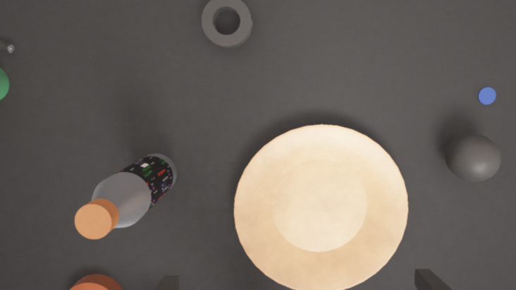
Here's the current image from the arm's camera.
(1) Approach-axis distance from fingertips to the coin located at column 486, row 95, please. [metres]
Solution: 0.277 metres.
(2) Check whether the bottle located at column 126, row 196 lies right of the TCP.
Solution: No.
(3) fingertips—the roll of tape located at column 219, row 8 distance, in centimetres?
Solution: 31.7 centimetres.
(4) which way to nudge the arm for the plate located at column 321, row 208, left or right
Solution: Right.
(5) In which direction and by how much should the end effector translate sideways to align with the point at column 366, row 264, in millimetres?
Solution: 110 millimetres right.
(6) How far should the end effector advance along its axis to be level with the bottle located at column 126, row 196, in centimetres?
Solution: 16.3 centimetres.
